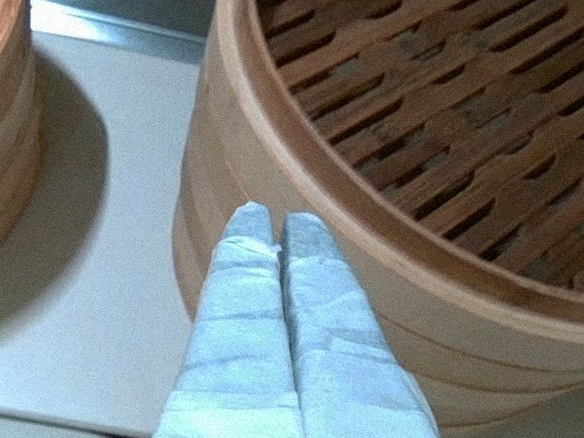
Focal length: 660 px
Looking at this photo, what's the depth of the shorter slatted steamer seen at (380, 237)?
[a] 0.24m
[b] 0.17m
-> a
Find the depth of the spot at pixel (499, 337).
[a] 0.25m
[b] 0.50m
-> a
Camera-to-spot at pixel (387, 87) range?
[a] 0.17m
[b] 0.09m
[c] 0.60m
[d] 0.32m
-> d
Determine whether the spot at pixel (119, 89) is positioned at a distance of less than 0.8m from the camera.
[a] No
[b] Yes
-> b
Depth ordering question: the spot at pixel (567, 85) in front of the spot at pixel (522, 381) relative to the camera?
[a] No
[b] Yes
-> a
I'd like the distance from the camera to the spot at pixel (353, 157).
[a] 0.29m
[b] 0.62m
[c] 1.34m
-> a
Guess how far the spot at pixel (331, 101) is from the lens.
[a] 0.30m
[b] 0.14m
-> a
